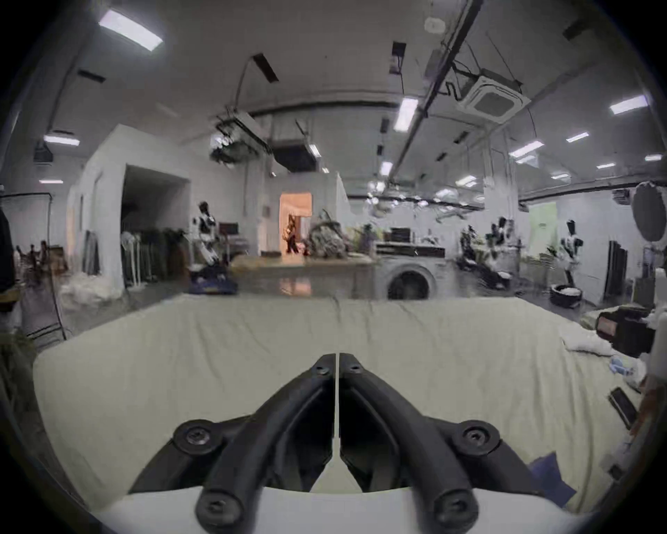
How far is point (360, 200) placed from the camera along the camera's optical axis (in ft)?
26.651

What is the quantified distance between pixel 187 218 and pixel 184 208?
1.062ft

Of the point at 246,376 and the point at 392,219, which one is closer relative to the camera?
the point at 246,376

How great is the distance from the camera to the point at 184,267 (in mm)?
3882

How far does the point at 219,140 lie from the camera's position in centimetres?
442.4

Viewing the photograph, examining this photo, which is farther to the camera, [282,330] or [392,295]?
[392,295]

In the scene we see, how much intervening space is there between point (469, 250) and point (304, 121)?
7.410 meters

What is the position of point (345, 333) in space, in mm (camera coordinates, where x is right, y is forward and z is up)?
(37, 624, -215)

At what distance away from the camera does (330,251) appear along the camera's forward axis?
52.41 inches

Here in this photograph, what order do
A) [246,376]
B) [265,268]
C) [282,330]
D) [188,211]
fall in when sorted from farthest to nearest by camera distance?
1. [188,211]
2. [265,268]
3. [282,330]
4. [246,376]

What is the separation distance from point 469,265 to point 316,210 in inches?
215.04

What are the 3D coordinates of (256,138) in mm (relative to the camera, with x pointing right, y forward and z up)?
(-2148, 4510, 3606)

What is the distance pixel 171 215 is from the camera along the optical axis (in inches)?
156.22

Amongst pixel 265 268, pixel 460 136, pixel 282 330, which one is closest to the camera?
pixel 282 330

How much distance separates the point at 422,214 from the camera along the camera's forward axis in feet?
24.696

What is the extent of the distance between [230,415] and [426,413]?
0.360 meters

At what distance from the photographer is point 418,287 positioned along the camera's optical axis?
59.47 inches

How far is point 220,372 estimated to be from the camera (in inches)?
14.29

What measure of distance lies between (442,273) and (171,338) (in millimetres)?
1700

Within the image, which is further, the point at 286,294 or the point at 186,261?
the point at 186,261

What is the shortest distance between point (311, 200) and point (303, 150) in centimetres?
186.0

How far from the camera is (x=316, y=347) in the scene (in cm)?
52.8

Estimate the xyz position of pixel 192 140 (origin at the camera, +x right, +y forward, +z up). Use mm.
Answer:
(-4072, 3975, 3653)
